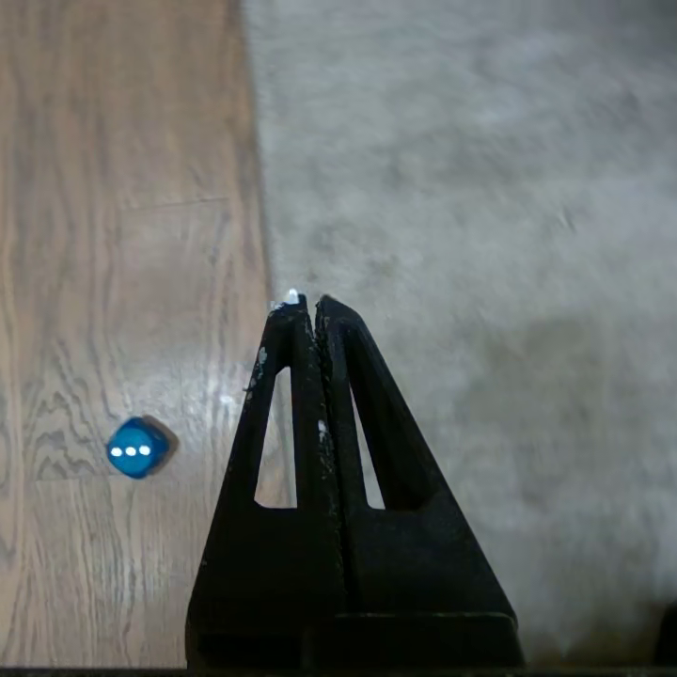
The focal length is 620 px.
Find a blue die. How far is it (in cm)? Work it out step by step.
Location: (135, 449)
Endpoints: (119, 469), (156, 426)
Apparent size = √((156 − 119)² + (469 − 426)²) = 57 px
Physical size ≈ 5.6 cm
Depth = focal length × physical size ÷ apparent size = 620 × 5.6 ÷ 57 = 60.9 cm
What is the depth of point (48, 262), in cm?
69.7
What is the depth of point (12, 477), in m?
0.69
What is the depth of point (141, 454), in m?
0.61
